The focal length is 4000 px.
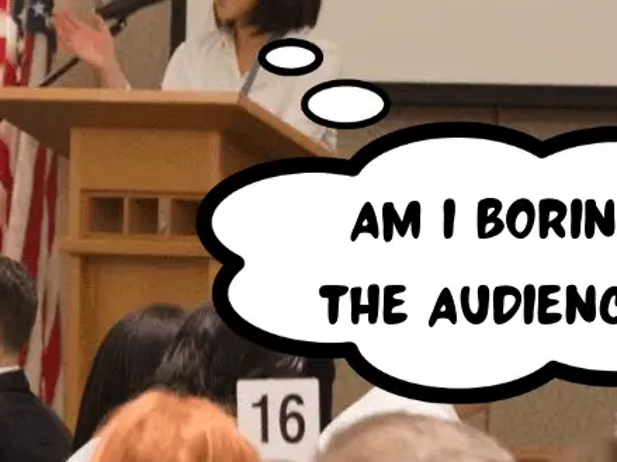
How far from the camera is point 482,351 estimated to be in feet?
28.3

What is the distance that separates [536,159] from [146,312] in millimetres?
1801

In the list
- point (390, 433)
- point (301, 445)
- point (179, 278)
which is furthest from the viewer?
point (179, 278)

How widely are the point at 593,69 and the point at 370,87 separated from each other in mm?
821

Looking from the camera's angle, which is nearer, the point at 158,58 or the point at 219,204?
the point at 219,204

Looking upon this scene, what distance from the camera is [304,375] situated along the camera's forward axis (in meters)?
8.06

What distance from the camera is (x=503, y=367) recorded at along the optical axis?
8.57 metres

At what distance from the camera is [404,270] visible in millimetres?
8793

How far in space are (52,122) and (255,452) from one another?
4699 mm

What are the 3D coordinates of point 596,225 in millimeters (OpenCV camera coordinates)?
(664, -13, 9231)

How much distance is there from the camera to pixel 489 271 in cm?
888

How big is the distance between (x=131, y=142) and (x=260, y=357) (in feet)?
4.97

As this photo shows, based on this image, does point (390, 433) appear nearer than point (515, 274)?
Yes

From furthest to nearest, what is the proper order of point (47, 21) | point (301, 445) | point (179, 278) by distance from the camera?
point (47, 21) → point (179, 278) → point (301, 445)

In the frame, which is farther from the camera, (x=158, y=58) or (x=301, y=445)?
(x=158, y=58)

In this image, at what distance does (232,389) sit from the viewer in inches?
300

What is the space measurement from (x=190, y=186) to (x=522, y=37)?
540 centimetres

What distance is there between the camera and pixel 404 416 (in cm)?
504

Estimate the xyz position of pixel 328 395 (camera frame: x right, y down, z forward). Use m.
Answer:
(0.04, 0.36, 8.74)

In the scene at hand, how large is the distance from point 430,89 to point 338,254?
18.6ft

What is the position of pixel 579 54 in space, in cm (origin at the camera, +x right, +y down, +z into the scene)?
(97, -63, 1433)

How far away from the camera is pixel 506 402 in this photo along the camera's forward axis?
14.7 m

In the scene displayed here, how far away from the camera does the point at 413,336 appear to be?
857 centimetres
